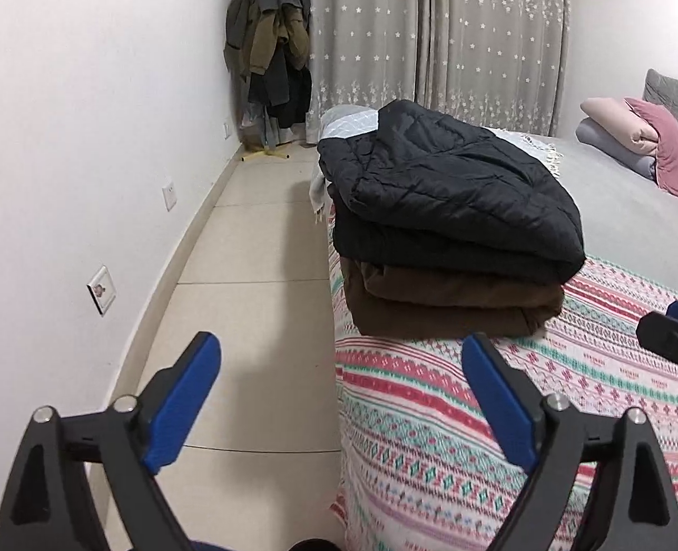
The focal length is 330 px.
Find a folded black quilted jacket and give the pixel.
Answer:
[452, 192]

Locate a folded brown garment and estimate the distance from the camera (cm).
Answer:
[452, 299], 32.4 cm

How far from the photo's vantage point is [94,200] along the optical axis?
0.568 meters

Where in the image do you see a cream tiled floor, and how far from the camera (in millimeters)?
[236, 255], 1188 millimeters

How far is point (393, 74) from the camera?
1.913m

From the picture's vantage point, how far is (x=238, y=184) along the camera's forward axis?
1.678m

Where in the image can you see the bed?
[631,197]

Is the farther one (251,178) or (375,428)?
(251,178)

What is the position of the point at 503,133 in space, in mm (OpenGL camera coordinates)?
(773, 647, -1245)

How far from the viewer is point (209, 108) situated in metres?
1.330

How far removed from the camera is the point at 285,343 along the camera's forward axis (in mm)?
886

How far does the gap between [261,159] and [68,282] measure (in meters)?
1.693

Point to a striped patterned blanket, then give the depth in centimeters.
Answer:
(458, 423), 26.2 centimeters

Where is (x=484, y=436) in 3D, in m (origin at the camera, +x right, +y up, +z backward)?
(0.134, -0.153, -0.250)

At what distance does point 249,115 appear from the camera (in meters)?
1.838

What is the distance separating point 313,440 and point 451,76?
2379 millimetres

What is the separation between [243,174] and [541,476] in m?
1.958

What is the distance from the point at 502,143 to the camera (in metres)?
0.393

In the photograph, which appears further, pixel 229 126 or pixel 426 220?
pixel 229 126

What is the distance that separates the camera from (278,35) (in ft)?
4.642

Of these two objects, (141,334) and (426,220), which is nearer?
(426,220)

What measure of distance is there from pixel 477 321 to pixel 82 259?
2.428 ft

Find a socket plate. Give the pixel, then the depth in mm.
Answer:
(100, 290), 597 mm
